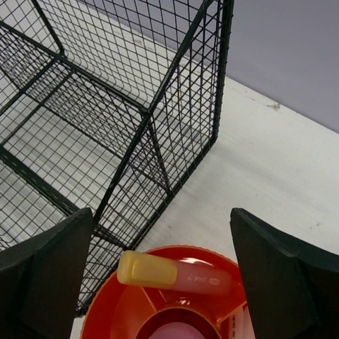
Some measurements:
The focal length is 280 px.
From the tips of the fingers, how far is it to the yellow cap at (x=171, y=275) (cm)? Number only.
7.7
